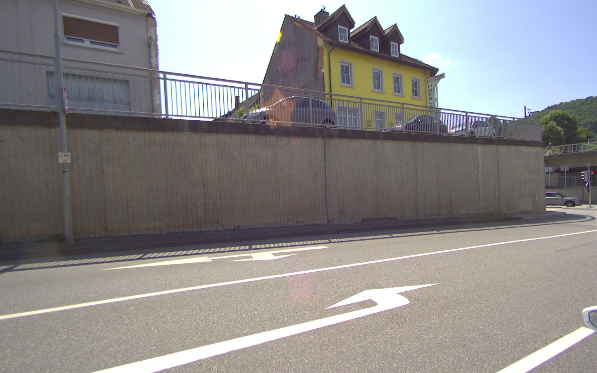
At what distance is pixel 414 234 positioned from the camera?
978cm

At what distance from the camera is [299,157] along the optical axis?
35.5 ft

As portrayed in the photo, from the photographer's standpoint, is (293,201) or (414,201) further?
(414,201)

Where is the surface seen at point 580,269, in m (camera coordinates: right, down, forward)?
(5.26, 1.46, 5.76)

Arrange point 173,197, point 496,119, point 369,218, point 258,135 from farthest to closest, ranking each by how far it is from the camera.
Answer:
point 496,119
point 369,218
point 258,135
point 173,197

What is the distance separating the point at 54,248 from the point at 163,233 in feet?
8.08

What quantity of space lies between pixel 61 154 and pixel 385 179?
10910mm

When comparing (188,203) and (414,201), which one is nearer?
(188,203)

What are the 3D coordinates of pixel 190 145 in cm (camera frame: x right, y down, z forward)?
(-321, -122, 891)

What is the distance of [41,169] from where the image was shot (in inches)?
284

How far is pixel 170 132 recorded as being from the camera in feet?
28.4

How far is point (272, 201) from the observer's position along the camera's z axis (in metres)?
10.3

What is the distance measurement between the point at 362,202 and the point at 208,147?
6367 millimetres

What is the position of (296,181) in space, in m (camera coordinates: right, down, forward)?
(-0.15, -0.23, 10.76)

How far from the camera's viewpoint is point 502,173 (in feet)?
59.0

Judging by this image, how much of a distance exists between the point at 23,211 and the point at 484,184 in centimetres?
1922

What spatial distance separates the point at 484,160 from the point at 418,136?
5.78 metres

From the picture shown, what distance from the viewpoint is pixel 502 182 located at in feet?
58.9

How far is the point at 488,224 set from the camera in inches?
513

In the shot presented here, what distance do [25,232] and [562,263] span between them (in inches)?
460

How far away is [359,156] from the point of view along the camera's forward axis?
40.3 ft

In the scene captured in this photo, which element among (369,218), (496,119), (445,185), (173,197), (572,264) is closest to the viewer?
(572,264)

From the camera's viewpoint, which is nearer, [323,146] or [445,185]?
[323,146]
